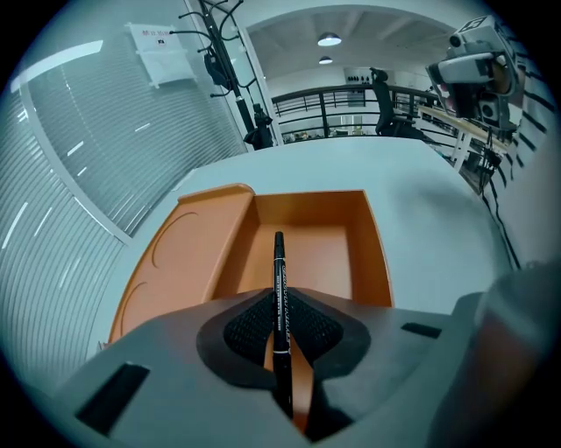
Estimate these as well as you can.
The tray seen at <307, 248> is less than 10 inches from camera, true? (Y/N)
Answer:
Y
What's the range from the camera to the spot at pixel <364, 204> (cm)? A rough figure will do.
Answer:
Approximately 12 centimetres
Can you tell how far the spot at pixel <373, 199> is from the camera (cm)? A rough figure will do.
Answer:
Approximately 19 centimetres
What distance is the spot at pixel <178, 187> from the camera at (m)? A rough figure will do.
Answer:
Approximately 0.50 metres
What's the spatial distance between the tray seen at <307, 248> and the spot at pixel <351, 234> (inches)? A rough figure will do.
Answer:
Approximately 2 inches
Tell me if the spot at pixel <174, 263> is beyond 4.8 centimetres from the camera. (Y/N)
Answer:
Y
